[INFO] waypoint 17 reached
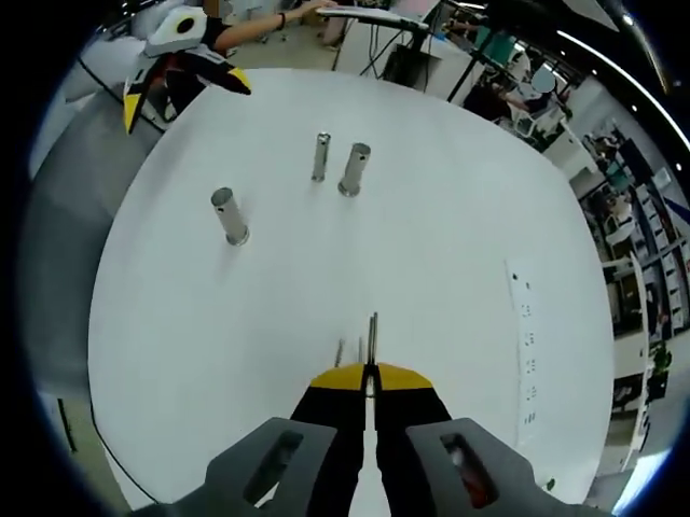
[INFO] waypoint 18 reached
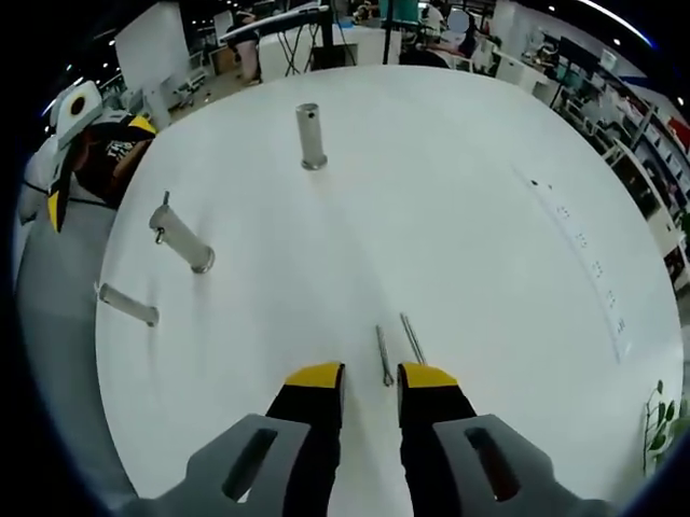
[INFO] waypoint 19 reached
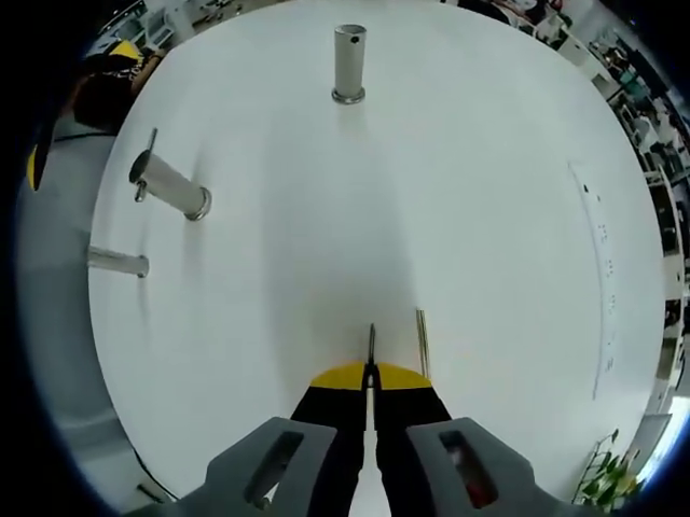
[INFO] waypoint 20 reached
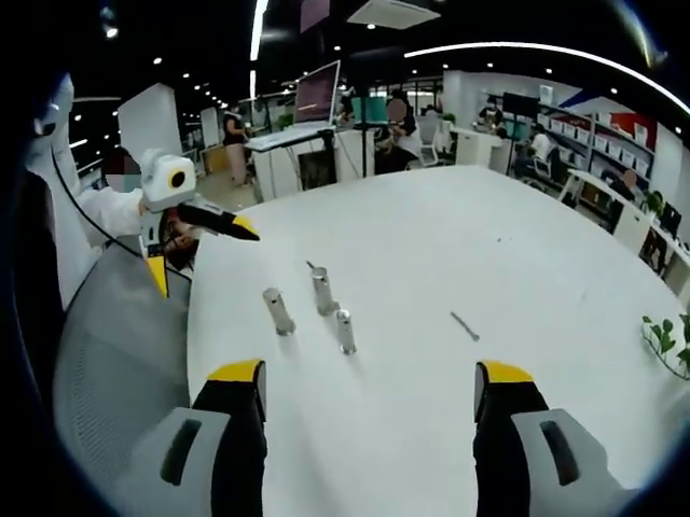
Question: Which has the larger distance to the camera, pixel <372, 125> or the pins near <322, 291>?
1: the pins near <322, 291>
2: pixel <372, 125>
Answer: 2: pixel <372, 125>

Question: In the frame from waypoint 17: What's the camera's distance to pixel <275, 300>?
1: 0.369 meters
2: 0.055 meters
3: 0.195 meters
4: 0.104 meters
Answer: 3: 0.195 meters

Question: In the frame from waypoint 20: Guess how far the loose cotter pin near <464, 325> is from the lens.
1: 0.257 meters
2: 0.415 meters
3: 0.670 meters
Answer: 1: 0.257 meters

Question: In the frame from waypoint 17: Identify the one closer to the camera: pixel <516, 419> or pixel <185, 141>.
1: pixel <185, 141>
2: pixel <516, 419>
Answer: 2: pixel <516, 419>

